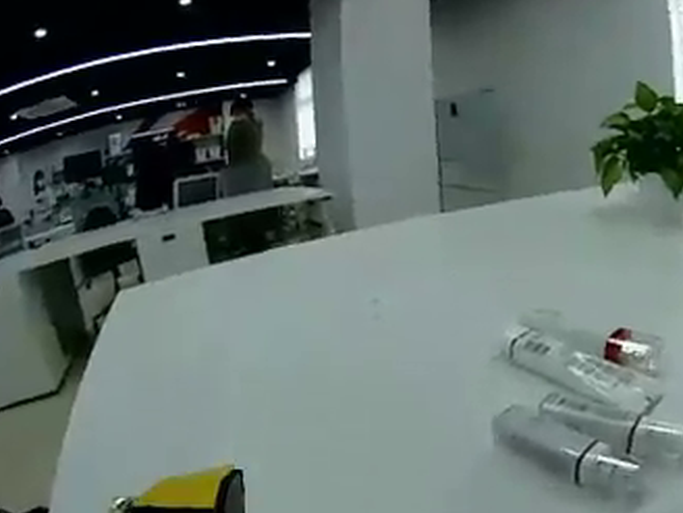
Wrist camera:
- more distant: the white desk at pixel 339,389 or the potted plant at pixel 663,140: The potted plant
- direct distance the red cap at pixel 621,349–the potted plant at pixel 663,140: 80 cm
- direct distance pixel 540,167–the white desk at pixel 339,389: 296 cm
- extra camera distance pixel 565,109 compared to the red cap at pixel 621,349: 226 cm
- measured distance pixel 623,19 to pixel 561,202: 180 cm
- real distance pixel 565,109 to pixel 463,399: 287 cm
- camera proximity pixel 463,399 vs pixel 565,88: Pixel 463,399
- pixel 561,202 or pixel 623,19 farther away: Pixel 623,19
